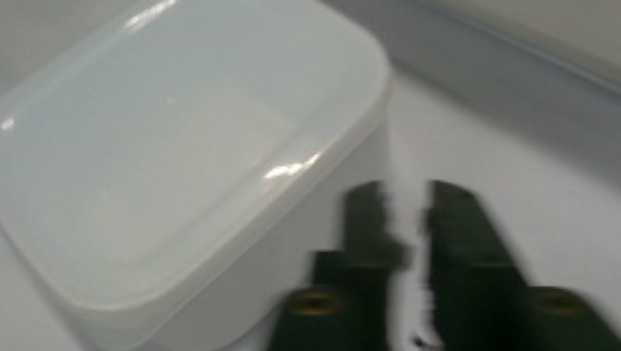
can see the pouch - no
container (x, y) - <176, 137>
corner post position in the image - not in the image
